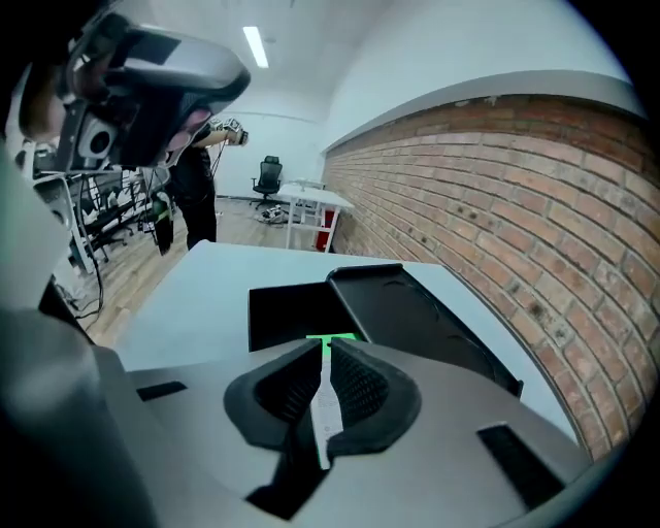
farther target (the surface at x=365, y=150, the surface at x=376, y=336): surface at x=365, y=150
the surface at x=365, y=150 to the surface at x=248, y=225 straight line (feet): 6.6
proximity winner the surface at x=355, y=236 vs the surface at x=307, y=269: surface at x=307, y=269
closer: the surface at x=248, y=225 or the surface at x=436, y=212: surface at x=436, y=212
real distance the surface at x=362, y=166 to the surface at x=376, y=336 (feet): 4.9
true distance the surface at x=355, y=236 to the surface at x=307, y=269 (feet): 3.5
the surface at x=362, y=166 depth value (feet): 4.2
